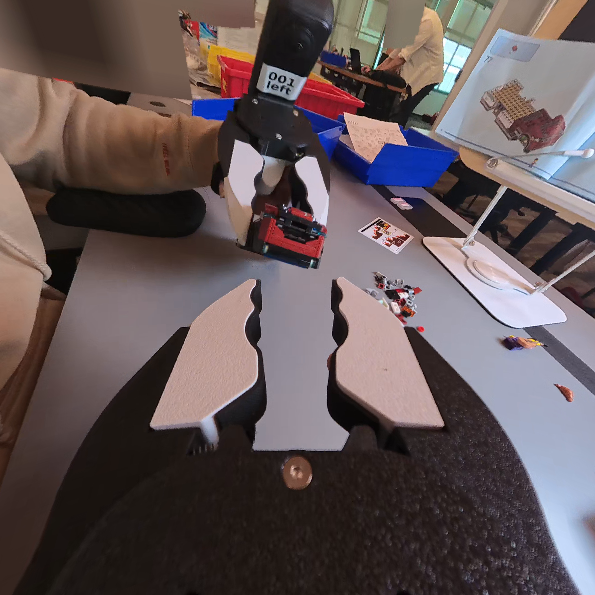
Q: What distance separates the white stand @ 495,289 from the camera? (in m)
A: About 0.421 m.
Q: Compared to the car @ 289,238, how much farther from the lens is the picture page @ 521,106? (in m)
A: About 0.160 m.
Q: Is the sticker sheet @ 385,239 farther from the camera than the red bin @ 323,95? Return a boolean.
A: False
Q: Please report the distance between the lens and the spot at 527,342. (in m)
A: About 0.318 m.
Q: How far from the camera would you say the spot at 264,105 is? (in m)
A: About 0.231 m.
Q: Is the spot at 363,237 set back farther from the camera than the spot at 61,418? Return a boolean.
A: True
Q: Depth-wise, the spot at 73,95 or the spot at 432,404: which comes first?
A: The spot at 432,404.
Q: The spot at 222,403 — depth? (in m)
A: About 0.066 m.
